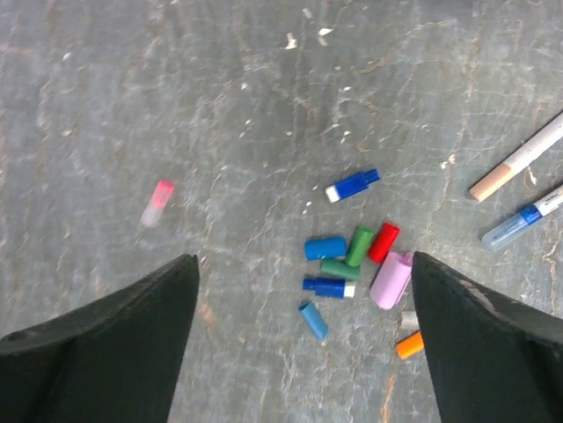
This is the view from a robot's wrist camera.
How far away from the viewer does the spot at 339,127 sit? No need to be exact.
Answer:
about 279 millimetres
I want to know how far the spot at 365,71 is from the spot at 140,18. No need to be exact.
Answer:
about 172 millimetres
Tell me which of the spot at 40,312 and the spot at 140,18 sits nearer to the lens.
Answer:
the spot at 140,18
Along the viewing direction, how far away is the spot at 265,358? No need to be exact.
Answer:
about 335 millimetres
Report the point-to-point distance between the spot at 265,358 and the spot at 40,312. No need to be exact.
Answer:
about 218 millimetres
Estimate how far from the lens the spot at 260,180 is. No need to be exact.
Answer:
about 299 millimetres
depth from camera for the spot at 365,71
No need to be exact.
Answer:
about 266 millimetres
